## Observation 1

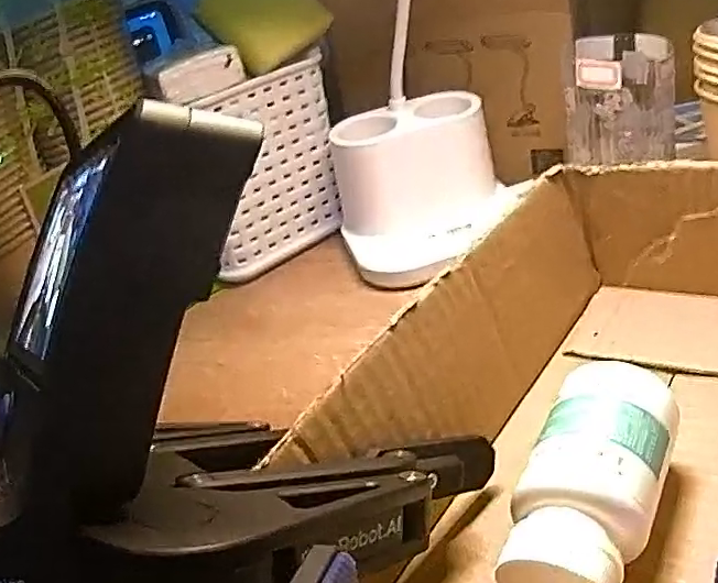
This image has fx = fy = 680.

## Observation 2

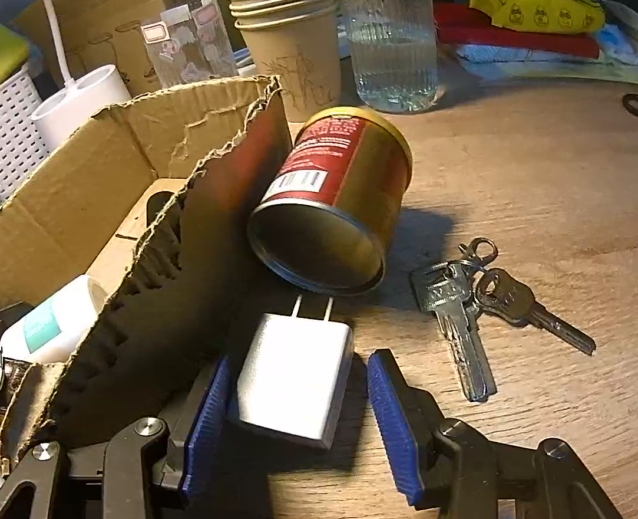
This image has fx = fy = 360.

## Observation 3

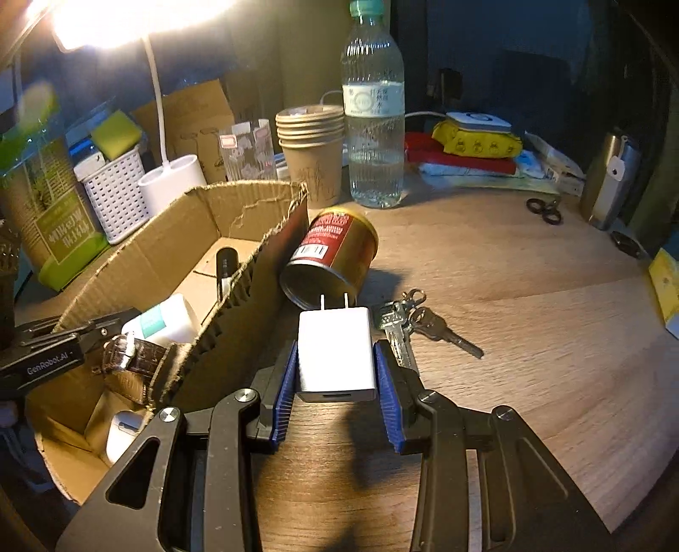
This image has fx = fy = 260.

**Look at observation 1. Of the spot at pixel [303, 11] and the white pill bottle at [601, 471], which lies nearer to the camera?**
The white pill bottle at [601, 471]

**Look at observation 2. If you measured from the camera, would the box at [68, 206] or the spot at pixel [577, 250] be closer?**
The spot at pixel [577, 250]

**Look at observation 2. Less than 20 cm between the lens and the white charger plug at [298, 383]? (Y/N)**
Y

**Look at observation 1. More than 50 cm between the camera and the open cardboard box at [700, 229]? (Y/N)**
N

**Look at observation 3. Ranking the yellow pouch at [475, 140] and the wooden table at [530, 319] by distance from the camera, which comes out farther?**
The yellow pouch

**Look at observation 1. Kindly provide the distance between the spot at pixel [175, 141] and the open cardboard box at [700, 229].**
23.2 cm

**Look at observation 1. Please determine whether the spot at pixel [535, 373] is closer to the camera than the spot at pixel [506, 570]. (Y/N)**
N

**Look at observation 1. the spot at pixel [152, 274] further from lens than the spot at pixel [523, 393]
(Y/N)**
N

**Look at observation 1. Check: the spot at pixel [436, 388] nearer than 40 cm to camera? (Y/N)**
Y

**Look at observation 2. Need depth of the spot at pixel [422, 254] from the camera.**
16.1 cm

